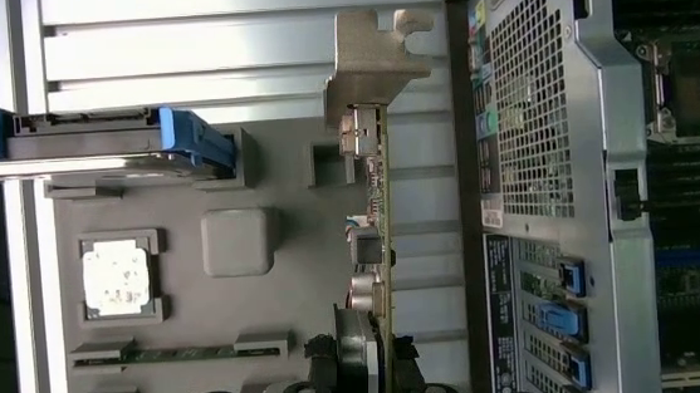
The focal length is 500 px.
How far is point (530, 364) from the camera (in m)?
0.32
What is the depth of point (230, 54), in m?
0.35
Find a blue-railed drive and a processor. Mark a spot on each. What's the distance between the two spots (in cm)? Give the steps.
Blue-railed drive: at (99, 138), depth ≈ 19.9 cm
Processor: at (118, 279), depth ≈ 33.3 cm
Gap across the image ≈ 9.3 cm
Depth gap = 33.3 - 19.9 = 13.4 cm
Total distance = √(gap across the image² + depth gap²) = √(9.3² + 13.4²) = 16.3 cm
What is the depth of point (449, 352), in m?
0.36
